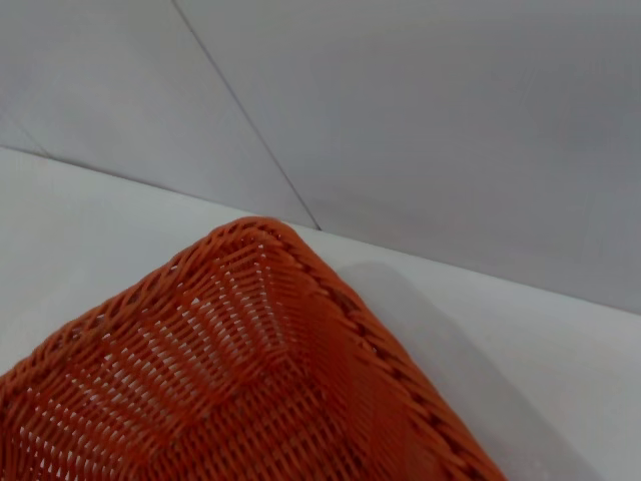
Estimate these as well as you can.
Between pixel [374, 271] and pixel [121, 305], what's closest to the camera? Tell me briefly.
Of pixel [121, 305] and pixel [374, 271], the one nearer the lens is pixel [121, 305].
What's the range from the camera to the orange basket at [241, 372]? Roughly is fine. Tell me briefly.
The orange basket at [241, 372] has a depth from the camera of 14 inches.
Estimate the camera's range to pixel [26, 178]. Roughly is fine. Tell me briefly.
From where the picture was taken, pixel [26, 178] is about 26 inches away.
